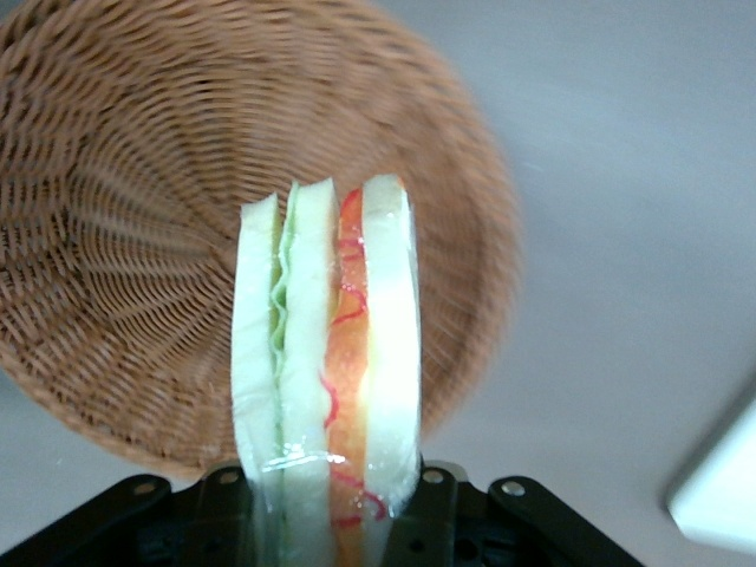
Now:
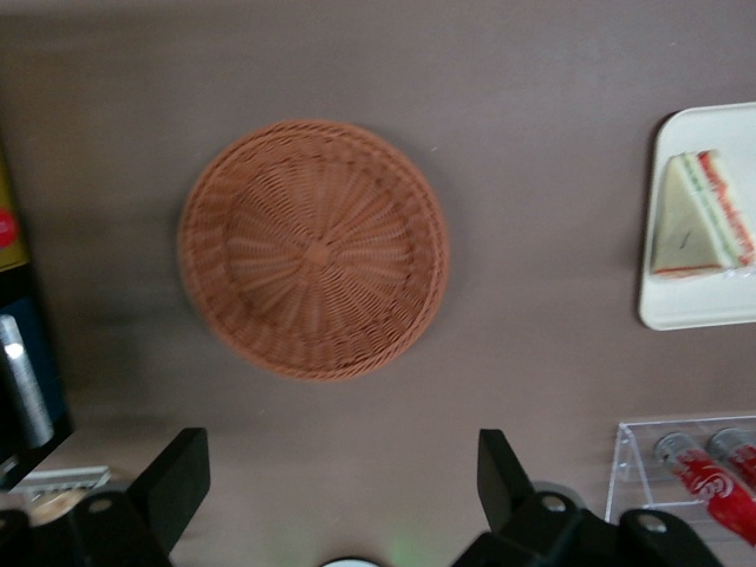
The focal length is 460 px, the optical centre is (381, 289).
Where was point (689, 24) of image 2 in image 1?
out of view
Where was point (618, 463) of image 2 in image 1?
out of view
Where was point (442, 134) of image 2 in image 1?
[562, 147]
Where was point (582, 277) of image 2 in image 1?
[632, 435]
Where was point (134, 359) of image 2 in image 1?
out of view
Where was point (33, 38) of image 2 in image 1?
out of view
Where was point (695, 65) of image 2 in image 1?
out of view
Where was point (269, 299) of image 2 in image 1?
[132, 303]
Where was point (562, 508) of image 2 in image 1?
on the gripper
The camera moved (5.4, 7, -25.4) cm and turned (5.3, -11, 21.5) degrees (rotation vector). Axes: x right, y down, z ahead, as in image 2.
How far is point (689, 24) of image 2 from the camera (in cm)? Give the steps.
In image 1: out of view, so can't triangulate
Depth ≈ 47.7 cm
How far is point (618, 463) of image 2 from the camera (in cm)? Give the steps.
In image 1: out of view, so can't triangulate
Depth ≈ 65.9 cm
